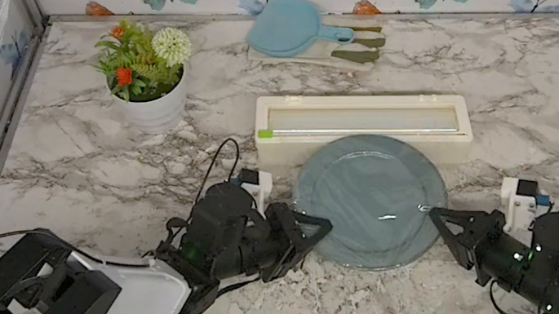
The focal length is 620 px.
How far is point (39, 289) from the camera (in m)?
0.513
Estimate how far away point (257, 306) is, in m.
0.874
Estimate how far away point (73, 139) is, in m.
1.052
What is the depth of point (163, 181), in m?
1.001
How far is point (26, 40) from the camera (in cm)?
125.3
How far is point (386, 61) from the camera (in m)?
1.166
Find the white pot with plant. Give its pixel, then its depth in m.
(144, 73), 0.949 m
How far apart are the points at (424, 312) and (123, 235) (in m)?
0.463
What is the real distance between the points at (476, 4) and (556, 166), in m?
0.383
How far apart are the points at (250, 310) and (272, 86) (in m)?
0.407
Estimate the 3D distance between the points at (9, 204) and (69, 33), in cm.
37.6
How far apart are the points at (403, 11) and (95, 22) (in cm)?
63.0
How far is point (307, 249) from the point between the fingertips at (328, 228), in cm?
7.7
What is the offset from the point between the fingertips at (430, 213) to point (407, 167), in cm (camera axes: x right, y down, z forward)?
-2.2, -5.6, 5.6
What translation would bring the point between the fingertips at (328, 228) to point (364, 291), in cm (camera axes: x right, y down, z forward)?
5.3, 9.5, 1.9
